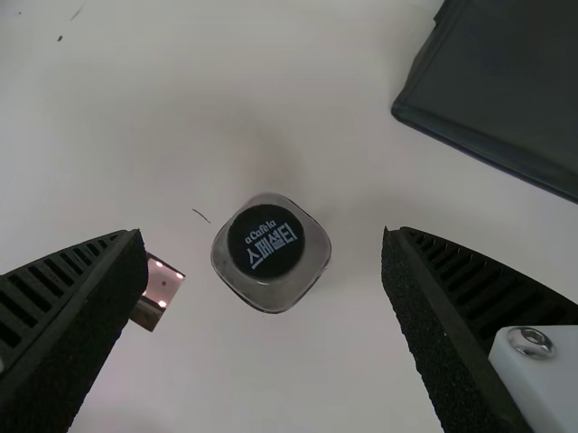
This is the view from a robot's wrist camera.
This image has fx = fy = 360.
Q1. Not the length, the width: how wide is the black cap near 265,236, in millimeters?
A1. 37mm

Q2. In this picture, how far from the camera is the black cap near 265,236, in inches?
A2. 6.8in

